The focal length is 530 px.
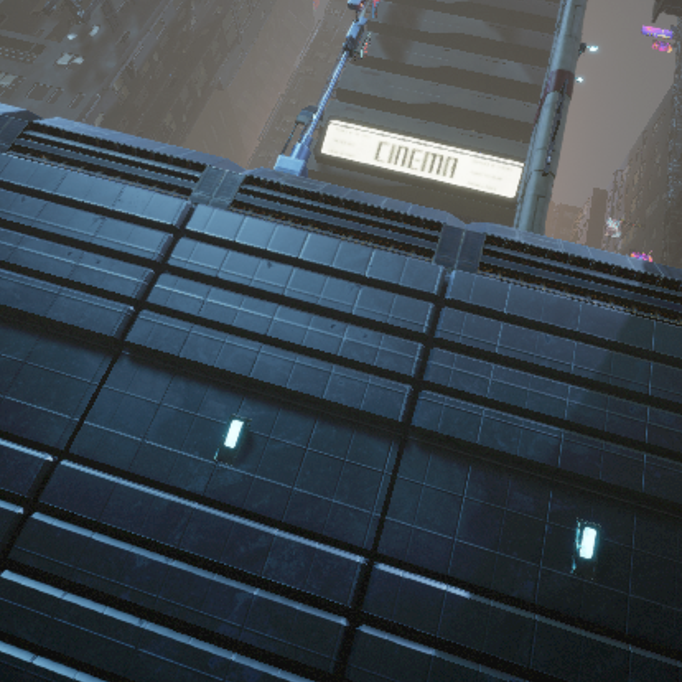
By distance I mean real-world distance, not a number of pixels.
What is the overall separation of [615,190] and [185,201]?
163 ft

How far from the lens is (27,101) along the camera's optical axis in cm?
3316

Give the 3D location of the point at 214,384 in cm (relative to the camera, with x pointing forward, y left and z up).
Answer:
(1065, 246, -83)

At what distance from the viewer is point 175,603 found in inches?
355

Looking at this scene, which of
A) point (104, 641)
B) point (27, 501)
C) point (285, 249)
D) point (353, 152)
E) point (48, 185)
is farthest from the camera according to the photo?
point (353, 152)

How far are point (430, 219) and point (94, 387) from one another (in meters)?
8.08

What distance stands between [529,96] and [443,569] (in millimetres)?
28784

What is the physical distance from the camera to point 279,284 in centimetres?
1120

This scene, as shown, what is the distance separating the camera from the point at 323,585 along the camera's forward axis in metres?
9.00

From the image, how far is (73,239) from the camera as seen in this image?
11889 millimetres

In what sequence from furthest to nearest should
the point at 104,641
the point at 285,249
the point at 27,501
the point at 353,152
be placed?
the point at 353,152 → the point at 285,249 → the point at 27,501 → the point at 104,641

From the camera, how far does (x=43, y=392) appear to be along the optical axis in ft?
35.3

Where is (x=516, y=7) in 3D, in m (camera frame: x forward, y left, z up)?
(31.18, -10.97, 20.84)

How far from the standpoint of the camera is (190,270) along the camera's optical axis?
37.5 ft

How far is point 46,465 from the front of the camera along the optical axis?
10045mm

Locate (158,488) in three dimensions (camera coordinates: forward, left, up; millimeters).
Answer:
(10160, 3343, -2700)

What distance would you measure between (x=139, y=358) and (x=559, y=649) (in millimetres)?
9147

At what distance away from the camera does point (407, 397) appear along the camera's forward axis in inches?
399

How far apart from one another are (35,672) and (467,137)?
27.1 m

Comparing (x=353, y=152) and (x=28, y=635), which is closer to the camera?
(x=28, y=635)

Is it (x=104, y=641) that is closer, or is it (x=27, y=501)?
(x=104, y=641)

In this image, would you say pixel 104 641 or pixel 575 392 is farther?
pixel 575 392

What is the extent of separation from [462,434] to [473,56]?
90.6 feet
